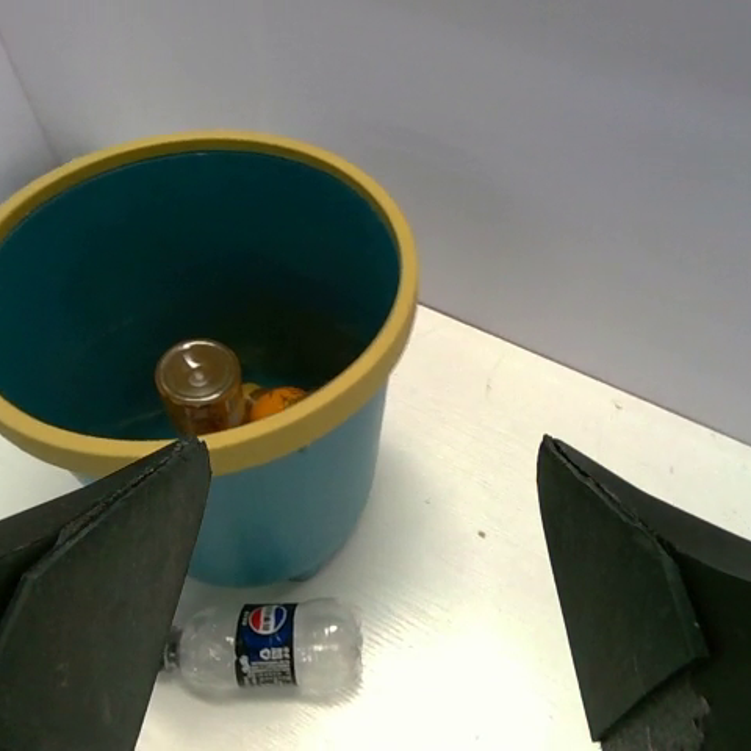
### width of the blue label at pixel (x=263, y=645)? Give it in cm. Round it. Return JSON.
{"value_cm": 4}

